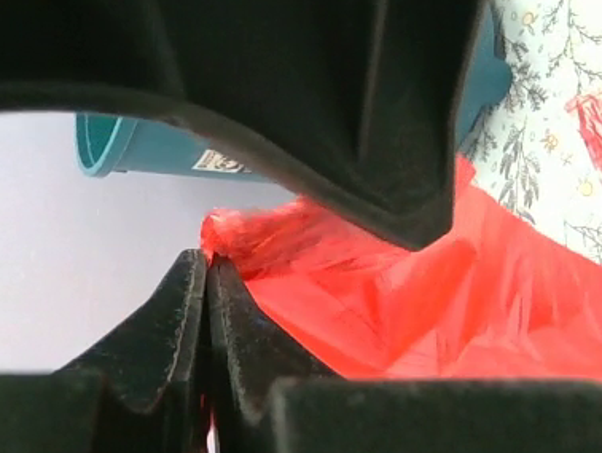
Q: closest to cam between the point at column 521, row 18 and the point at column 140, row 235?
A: point at column 521, row 18
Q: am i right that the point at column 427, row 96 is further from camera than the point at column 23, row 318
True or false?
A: False
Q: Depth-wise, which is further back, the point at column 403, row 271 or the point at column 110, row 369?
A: point at column 403, row 271
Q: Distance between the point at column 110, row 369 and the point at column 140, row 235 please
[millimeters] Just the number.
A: 537
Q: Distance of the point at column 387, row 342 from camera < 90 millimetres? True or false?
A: False
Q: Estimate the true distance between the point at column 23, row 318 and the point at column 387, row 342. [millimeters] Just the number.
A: 450
